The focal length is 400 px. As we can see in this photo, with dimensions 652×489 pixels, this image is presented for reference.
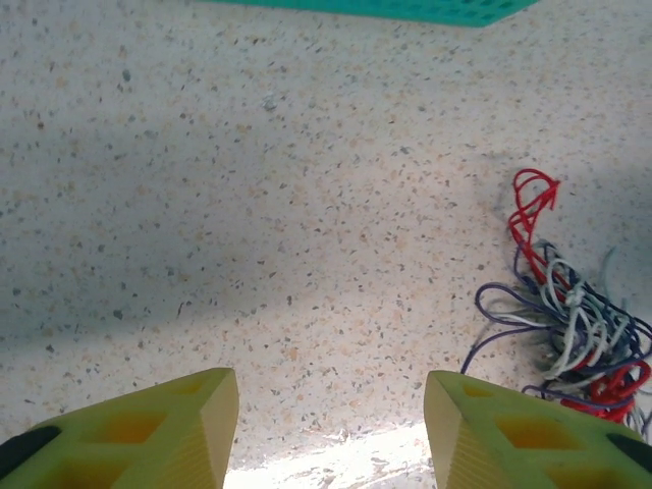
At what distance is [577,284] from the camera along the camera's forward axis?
218mm

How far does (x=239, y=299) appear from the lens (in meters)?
0.18

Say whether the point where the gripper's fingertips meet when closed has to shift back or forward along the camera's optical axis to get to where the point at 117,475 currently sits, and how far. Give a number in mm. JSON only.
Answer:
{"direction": "back", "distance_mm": 35}

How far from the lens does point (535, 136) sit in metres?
0.23

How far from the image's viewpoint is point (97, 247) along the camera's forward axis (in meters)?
0.17

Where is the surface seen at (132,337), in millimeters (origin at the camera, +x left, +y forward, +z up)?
(81, 166, -39)

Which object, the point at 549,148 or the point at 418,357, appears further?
the point at 549,148

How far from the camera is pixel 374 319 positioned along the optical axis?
0.634 feet

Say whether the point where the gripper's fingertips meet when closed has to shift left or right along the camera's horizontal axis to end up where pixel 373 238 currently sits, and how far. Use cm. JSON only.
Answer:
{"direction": "right", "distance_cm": 2.2}

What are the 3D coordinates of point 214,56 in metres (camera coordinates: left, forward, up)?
(0.053, 0.186, 0.089)

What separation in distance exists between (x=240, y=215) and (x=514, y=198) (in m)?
0.15

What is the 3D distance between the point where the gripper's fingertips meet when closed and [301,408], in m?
0.10

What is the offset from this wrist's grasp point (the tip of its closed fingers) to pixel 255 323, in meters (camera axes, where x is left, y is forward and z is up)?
(0.033, 0.086, -0.002)

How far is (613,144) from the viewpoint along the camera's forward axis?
244 mm

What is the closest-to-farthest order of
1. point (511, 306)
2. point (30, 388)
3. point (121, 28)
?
point (30, 388) < point (121, 28) < point (511, 306)

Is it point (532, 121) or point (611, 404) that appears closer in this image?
point (611, 404)

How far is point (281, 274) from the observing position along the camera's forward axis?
18.4 cm

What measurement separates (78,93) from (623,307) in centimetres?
30.9

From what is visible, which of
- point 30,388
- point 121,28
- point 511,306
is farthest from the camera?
point 511,306

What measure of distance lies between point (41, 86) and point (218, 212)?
0.09 m

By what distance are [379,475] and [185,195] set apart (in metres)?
0.16

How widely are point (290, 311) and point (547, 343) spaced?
5.70 inches

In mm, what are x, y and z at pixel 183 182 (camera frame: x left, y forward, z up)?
(64, 177, 27)

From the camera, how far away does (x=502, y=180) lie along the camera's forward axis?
8.67 inches

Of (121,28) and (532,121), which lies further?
(532,121)

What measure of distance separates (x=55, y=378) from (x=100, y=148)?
97 millimetres

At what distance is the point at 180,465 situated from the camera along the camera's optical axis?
6.2 centimetres
